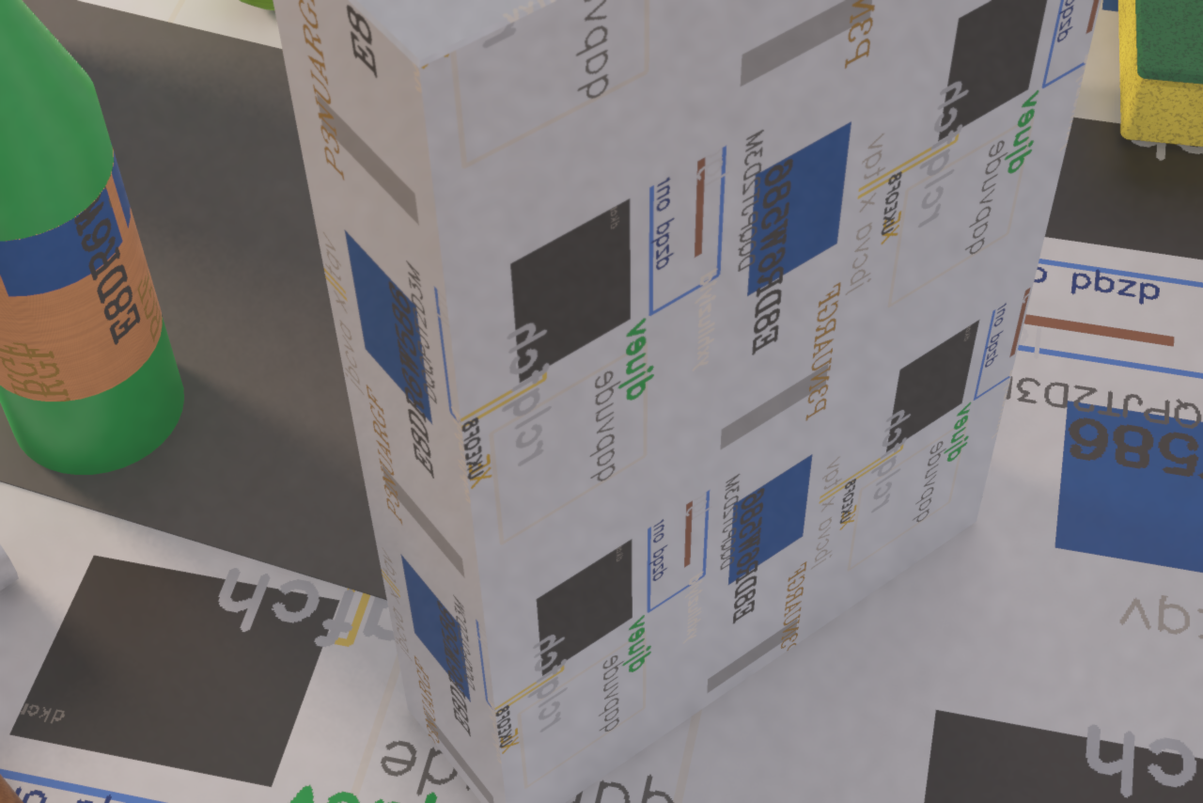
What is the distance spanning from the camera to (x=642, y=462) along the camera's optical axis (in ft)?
1.52

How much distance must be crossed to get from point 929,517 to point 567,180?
0.873ft

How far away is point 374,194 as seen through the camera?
1.239ft

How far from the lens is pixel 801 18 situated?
38.7 cm

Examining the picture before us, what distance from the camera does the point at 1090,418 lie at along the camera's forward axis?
2.150ft

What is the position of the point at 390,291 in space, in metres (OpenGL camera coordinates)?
(-0.045, 0.023, -0.400)

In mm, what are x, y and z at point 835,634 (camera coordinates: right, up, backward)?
(75, -74, -602)

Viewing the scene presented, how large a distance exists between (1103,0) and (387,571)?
441 mm

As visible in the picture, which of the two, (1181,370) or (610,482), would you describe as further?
(1181,370)

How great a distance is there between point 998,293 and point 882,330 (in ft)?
0.16

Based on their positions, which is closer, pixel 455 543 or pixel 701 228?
pixel 701 228

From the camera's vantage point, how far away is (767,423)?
49.1 centimetres

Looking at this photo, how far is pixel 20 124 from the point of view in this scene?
0.53 m

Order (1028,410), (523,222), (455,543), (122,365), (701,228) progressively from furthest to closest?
(1028,410) → (122,365) → (455,543) → (701,228) → (523,222)

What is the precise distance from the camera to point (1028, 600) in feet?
2.00

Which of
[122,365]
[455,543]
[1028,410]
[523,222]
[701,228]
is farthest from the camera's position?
[1028,410]

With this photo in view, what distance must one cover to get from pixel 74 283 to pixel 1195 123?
1.390ft

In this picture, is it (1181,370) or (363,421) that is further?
(1181,370)

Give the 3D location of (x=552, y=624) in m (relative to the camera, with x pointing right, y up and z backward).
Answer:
(-0.013, -0.058, -0.488)

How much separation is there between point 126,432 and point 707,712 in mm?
217

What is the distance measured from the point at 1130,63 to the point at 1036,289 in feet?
0.37

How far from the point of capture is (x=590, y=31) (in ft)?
1.14

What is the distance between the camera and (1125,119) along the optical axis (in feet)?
2.41
